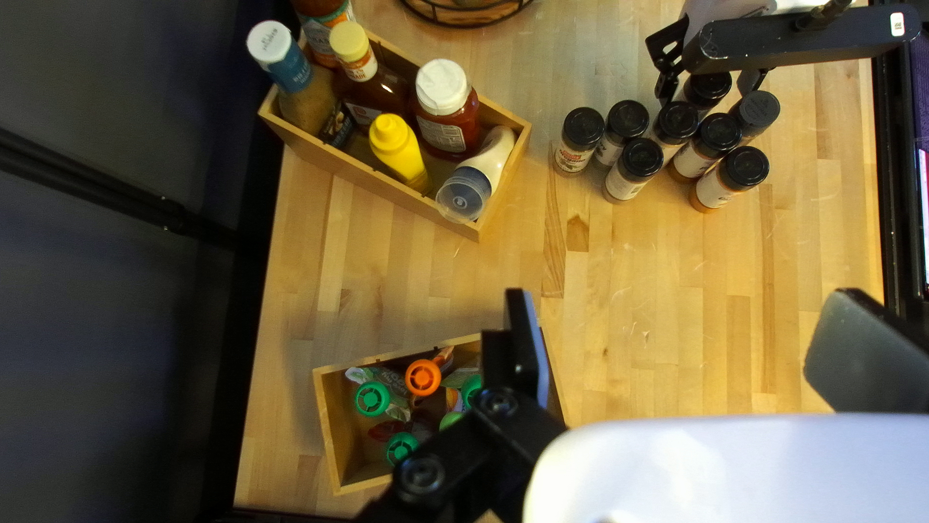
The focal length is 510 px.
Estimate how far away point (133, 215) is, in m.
0.635
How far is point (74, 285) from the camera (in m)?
0.560
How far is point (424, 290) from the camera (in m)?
0.643
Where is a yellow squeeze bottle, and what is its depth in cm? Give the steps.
Location: (395, 146)
Opposite edges: (388, 166), (417, 141)
Apparent span = √((417 − 388)² + (166 − 141)²) = 38 px
Actual span ≈ 3.9 cm
Depth = focal length × actual span ÷ apparent span = 510 × 3.9 ÷ 38 = 52.3 cm
